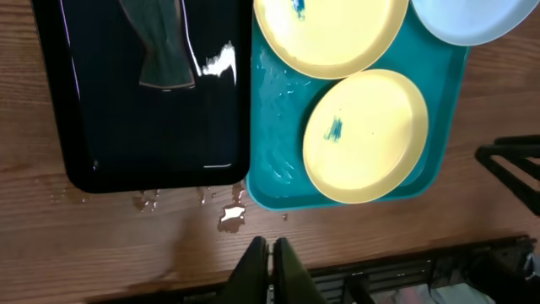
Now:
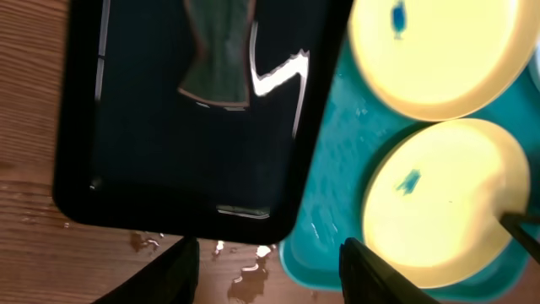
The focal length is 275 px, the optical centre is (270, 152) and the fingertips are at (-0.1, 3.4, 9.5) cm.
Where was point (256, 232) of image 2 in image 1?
[224, 177]
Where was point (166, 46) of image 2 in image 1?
[120, 51]
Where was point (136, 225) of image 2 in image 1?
[135, 187]
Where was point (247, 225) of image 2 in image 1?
[216, 173]
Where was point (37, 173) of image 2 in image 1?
[50, 166]
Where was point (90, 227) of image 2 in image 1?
[101, 198]
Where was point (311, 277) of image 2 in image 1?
[278, 203]
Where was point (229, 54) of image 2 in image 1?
[170, 49]
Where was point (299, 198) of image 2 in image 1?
[248, 146]
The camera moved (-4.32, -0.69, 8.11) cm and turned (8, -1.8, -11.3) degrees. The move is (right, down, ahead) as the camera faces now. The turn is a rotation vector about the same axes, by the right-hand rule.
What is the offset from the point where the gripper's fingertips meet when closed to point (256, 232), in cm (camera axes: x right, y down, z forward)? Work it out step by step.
Same point in image 1: (224, 177)
Lens distortion: small
Corrected for the turn = (224, 177) rotated by (-8, 1.8, 11.3) degrees = (224, 207)
Disparity in x = 224 − 256 = -32 px
Pixels from centre = 224 − 270 = -46 px
Depth = (focal length × move right − pixels from centre × move ahead) ÷ disparity = (275 × (-4.32) − (-46) × 8.11) ÷ (-32) = (-1188 − (-373.06)) ÷ (-32) = -814.94 ÷ (-32) = 25.5 cm
Right of the camera = (x − centre x) × depth ÷ focal length = (256 − 270) × 25.5 ÷ 275 = -1.3 cm
Down from the camera = (y − centre y) × depth ÷ focal length = (232 − 152) × 25.5 ÷ 275 = 7.4 cm
Offset = (right, down, depth) − fingertips = (-1.3, 7.4, 25.5) − (-0.1, 3.4, 9.5) = (-1.2, 4.0, 16.0) cm
If I closed now, would that point be between the fingertips? no
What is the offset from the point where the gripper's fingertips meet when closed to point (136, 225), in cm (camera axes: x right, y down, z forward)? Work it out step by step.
Same point in image 1: (135, 187)
Lens distortion: small
Corrected for the turn = (135, 187) rotated by (-8, 1.8, 11.3) degrees = (135, 199)
Disparity in y = 199 − 225 = -26 px
Pixels from centre = 199 − 152 = 47 px
Depth = (focal length × move down − pixels from centre × move ahead) ÷ disparity = (275 × (-0.69) − 47 × 8.11) ÷ (-26) = (-189.75 − 381.17) ÷ (-26) = -570.92 ÷ (-26) = 22.0 cm
Right of the camera ≈ -10.9 cm
Down from the camera ≈ 5.8 cm
Offset = (right, down, depth) − fingertips = (-10.9, 5.8, 22.0) − (-0.1, 3.4, 9.5) = (-10.8, 2.4, 12.5) cm
If I closed now, would that point be between the fingertips? no
